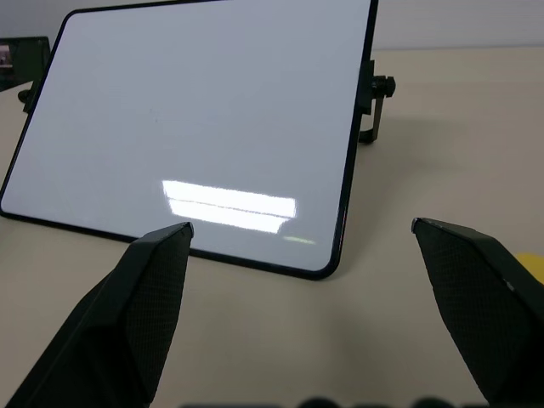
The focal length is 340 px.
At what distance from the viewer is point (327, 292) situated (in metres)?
0.186

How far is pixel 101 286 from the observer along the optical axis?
69 mm

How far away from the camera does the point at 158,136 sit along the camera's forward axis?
245 mm

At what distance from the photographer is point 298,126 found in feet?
0.715

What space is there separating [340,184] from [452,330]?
124 millimetres

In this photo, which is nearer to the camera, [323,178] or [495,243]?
[495,243]

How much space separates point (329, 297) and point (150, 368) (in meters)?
0.129

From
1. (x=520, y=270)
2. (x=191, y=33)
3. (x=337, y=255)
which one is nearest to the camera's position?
(x=520, y=270)

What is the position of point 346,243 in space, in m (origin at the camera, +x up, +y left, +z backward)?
(-0.025, -0.050, -0.214)

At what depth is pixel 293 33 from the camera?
0.236 meters

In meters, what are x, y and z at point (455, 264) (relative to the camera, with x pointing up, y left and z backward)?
(-0.015, -0.046, -0.081)

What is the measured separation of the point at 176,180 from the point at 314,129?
0.099 m

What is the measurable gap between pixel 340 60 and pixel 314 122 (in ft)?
0.154

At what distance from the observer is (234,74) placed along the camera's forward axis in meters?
0.243

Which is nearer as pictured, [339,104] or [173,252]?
[173,252]

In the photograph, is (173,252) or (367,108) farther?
(367,108)

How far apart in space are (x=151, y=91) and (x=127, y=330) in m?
0.235

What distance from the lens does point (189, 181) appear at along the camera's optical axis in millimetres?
228

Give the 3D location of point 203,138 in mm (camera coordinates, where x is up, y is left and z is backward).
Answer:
(45, 45, -235)

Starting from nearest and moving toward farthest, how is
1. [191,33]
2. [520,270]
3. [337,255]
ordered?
[520,270] → [337,255] → [191,33]

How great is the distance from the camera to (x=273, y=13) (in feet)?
0.796

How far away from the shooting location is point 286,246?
199 mm

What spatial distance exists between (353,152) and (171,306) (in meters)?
0.152
